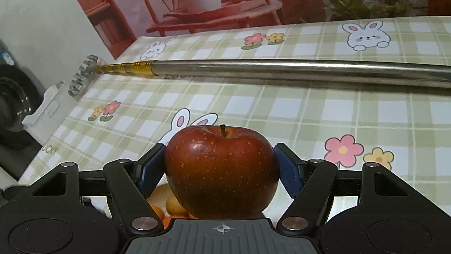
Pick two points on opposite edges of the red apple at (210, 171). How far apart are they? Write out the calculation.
Real span ≈ 5.6 cm
Endpoints: (166, 173), (278, 170)
Apparent span = sqrt((278 - 166)^2 + (173 - 170)^2) = 112 px
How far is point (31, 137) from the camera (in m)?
1.061
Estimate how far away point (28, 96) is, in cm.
123.0
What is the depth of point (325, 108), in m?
0.282
